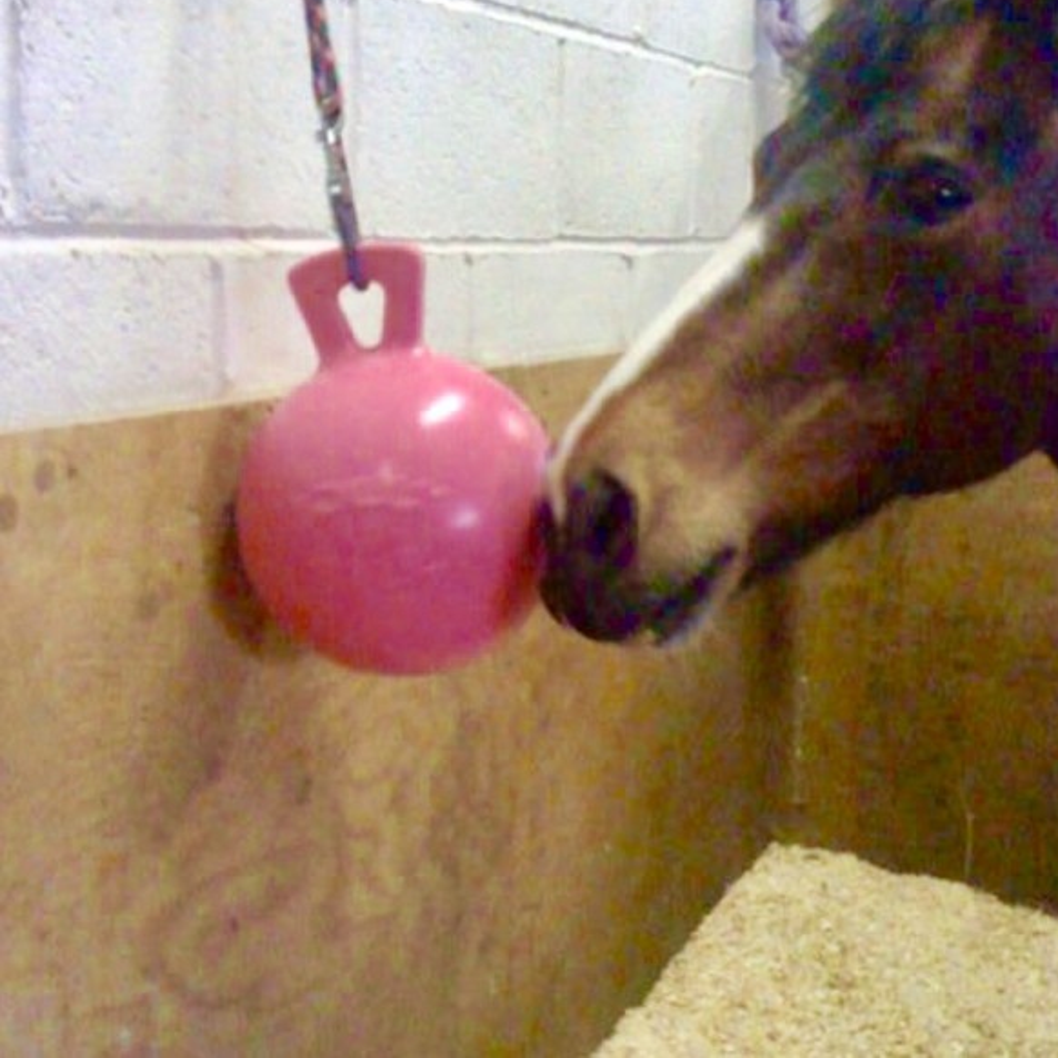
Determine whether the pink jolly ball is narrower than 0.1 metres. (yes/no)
No
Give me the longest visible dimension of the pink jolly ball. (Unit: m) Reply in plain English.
I'd say 0.32 metres.
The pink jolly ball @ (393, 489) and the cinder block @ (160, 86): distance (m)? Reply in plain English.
About 0.38 metres, straight-line.
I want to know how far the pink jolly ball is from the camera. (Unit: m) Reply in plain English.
Maybe 1.86 metres.
